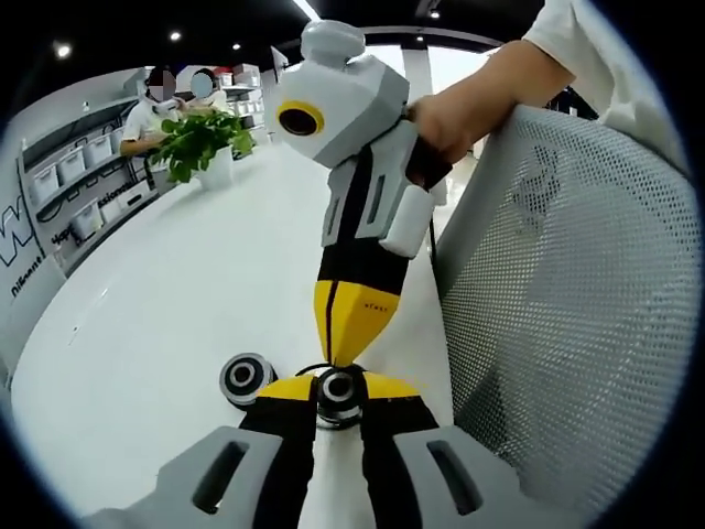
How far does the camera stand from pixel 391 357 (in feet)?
0.532

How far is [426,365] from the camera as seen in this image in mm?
152

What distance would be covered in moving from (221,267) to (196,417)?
20.3 centimetres

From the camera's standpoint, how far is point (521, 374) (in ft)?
0.361

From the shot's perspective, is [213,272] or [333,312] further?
[213,272]

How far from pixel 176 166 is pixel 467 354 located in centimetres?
87.5

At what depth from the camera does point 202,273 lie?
0.279m

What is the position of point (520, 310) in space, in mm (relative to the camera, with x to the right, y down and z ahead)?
(124, 30, 131)

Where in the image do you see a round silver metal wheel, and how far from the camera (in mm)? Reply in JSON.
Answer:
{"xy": [338, 399], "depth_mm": 123}

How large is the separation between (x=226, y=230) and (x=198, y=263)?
96 millimetres

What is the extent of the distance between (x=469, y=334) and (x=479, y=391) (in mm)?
53

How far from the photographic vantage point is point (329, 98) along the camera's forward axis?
0.313 ft

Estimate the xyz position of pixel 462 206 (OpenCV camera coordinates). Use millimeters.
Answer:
(122, -65, 221)

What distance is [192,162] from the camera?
579 mm

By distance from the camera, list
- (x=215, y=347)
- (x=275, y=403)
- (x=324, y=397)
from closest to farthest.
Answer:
(x=275, y=403), (x=324, y=397), (x=215, y=347)

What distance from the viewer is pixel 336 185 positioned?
0.518ft

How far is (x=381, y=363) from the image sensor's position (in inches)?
6.29

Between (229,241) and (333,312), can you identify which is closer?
(333,312)
